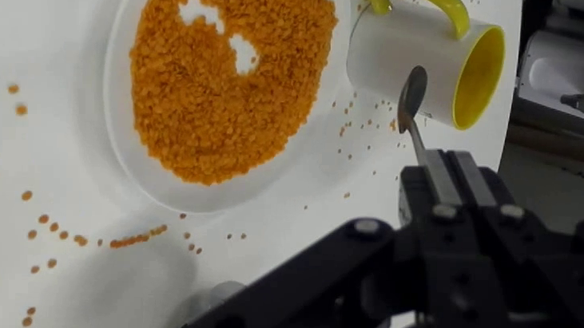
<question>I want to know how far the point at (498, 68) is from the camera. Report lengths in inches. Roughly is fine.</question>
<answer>16 in</answer>
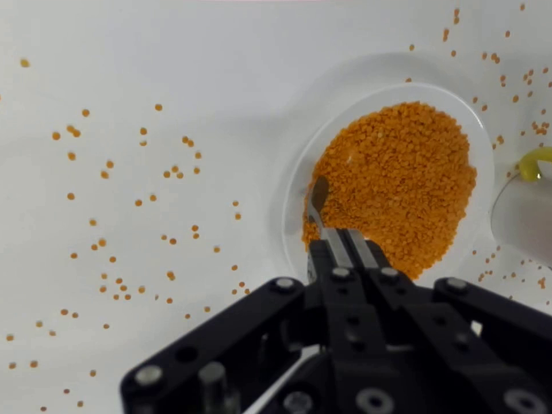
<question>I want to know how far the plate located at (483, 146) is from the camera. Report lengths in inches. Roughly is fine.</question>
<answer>12 in</answer>
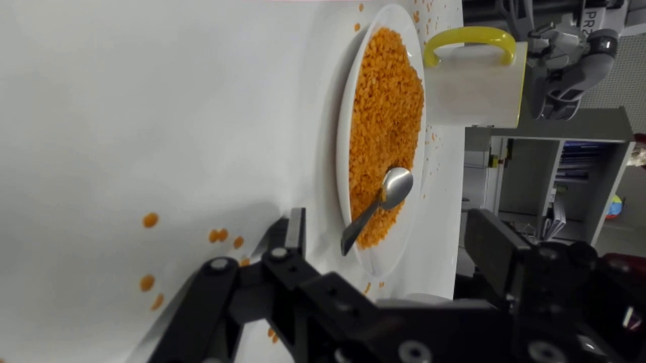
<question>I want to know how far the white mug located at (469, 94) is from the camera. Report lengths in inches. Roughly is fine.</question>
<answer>13 in</answer>
